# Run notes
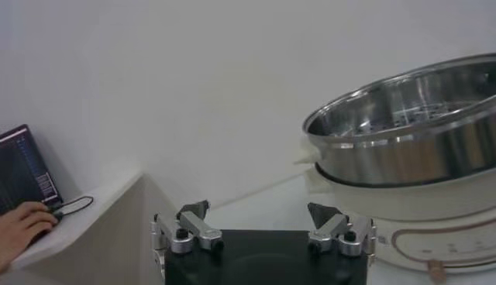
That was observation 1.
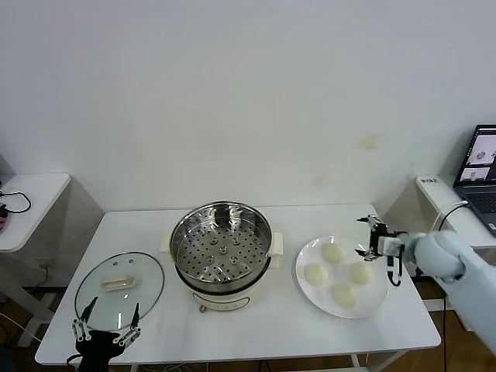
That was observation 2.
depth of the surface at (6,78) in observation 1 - 0.699 metres
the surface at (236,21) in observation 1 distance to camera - 0.660 metres
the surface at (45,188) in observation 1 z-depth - 0.730 metres
